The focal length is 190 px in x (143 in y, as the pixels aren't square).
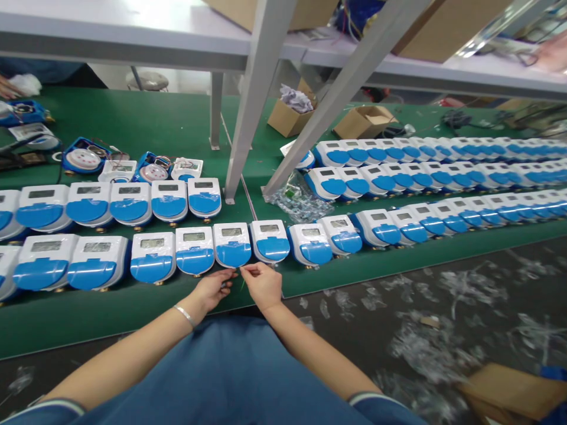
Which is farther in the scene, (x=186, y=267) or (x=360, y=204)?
(x=360, y=204)

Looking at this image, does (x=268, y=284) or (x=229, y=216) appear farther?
(x=229, y=216)

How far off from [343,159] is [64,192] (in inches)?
34.37

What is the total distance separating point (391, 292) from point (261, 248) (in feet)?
4.804

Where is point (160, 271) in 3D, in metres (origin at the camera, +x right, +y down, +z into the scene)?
(-0.265, 0.173, 0.366)

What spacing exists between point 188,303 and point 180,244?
0.542ft

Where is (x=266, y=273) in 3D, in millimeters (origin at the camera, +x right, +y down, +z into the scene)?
(-38, 169, 392)

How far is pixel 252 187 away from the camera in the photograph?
0.683 m

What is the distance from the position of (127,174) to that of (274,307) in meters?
0.651

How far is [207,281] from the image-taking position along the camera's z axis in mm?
368

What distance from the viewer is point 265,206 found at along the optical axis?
0.665m

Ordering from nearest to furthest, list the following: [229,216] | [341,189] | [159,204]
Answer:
[159,204] → [229,216] → [341,189]

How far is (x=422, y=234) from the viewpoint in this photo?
2.290ft

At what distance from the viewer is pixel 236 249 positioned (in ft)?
1.460

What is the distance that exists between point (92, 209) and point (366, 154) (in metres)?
0.945

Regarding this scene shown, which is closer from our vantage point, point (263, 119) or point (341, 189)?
point (341, 189)

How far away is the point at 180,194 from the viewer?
469 millimetres

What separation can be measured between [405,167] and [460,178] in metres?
0.261

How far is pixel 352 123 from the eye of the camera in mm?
921

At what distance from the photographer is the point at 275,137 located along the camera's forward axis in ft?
2.900

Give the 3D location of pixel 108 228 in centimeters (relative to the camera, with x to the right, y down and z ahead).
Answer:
(-48.8, 5.9, 44.3)

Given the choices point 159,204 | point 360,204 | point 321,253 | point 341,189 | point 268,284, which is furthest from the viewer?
point 360,204

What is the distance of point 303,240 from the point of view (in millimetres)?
519
